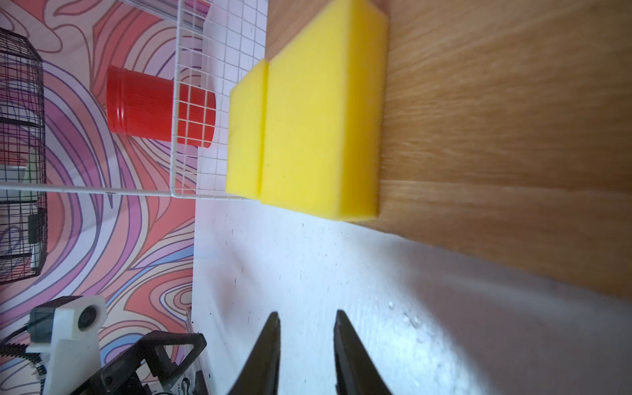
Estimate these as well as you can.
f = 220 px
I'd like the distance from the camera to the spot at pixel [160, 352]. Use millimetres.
Approximately 272 millimetres.

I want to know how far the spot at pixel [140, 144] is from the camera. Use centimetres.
Its depth is about 54.1 centimetres.

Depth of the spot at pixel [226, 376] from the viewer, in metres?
Looks like 0.319 metres.

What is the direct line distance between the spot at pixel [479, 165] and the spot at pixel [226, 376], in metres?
Approximately 0.392 metres.

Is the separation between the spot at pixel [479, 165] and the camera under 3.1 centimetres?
No.

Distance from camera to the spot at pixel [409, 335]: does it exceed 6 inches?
No.

